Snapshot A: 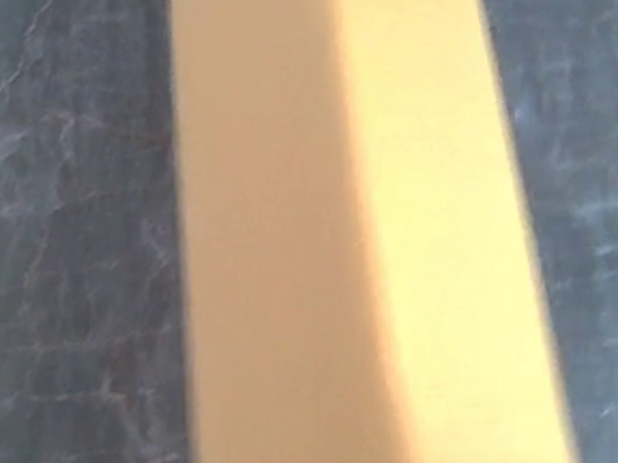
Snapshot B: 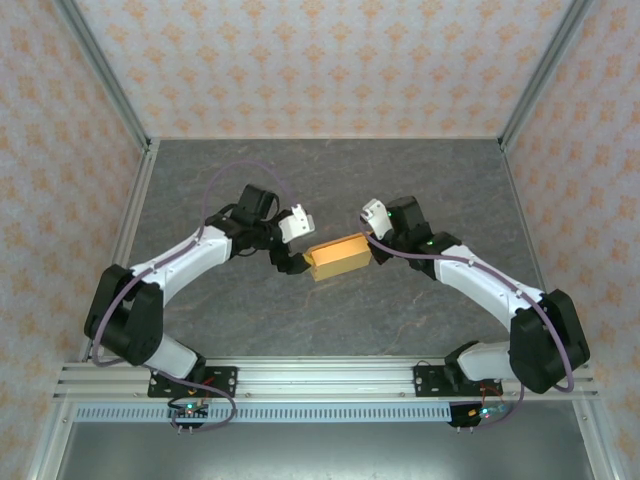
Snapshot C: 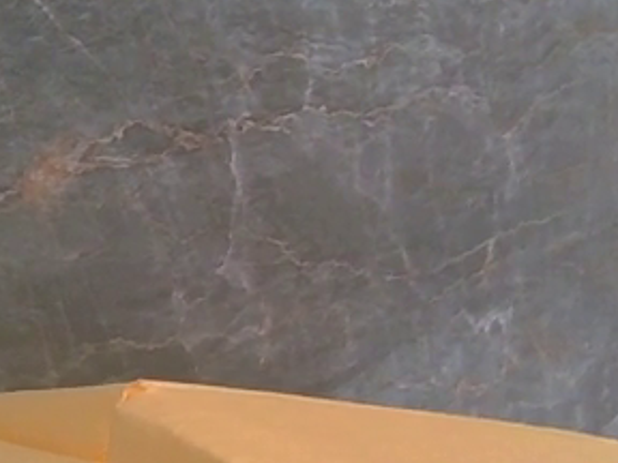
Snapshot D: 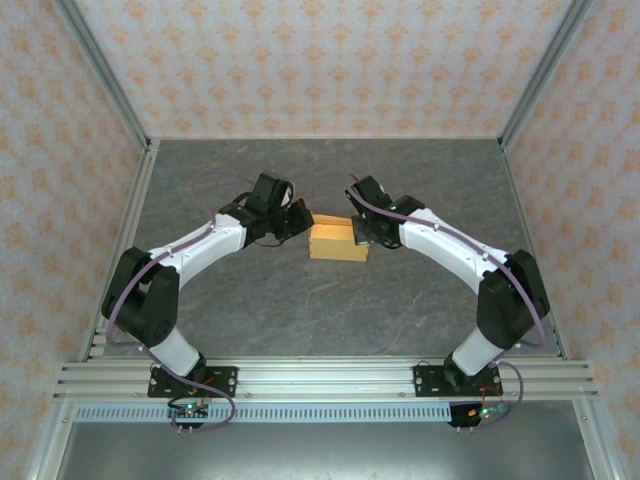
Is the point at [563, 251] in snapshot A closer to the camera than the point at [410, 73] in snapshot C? Yes
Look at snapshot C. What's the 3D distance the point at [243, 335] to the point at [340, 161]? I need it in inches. 2.7 inches
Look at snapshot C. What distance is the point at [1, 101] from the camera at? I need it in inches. 7.8 inches
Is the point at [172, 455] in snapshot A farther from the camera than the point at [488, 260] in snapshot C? No
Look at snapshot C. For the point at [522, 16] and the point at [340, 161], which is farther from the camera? The point at [522, 16]
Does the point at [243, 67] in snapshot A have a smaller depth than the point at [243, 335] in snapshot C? Yes
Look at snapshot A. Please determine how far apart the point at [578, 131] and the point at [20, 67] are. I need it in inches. 6.8 inches
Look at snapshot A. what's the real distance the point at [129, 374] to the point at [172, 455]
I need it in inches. 1.0 inches
